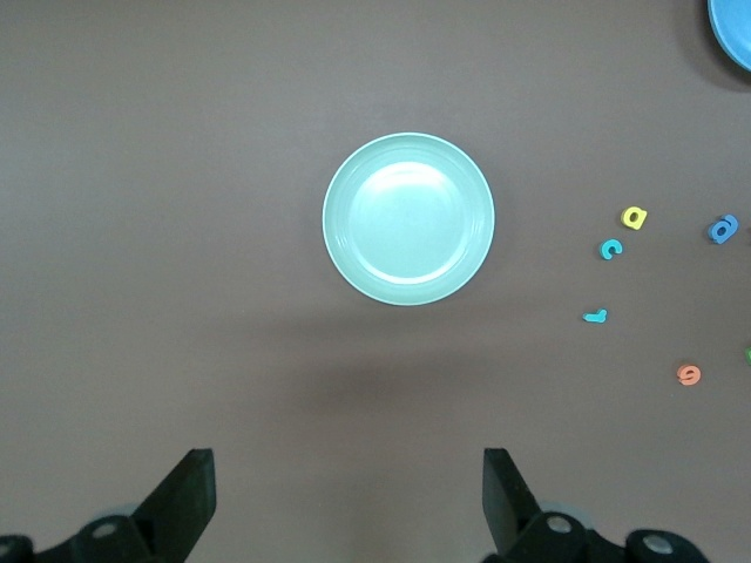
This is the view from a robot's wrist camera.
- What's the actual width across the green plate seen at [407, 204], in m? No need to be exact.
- 0.20 meters
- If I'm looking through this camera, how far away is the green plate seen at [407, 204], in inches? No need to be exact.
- 21 inches
